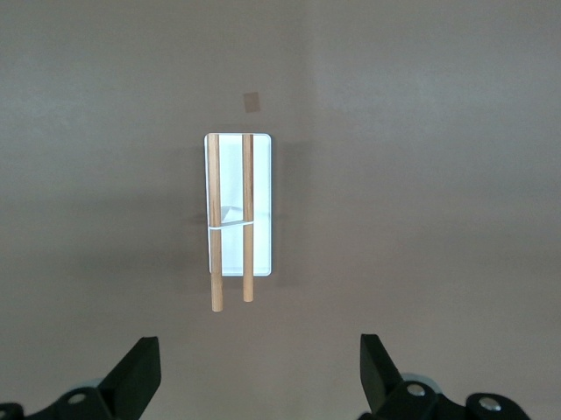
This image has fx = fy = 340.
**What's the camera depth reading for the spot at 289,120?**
54.5 centimetres.

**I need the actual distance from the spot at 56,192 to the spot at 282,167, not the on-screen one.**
37.7 centimetres.

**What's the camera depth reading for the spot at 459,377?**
65.4 centimetres.

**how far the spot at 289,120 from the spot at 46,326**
56.5 centimetres.

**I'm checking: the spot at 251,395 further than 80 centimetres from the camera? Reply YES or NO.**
NO.

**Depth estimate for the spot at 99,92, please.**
52.7 centimetres.

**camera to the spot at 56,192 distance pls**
55.7 centimetres.

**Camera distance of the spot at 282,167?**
56.0 centimetres.

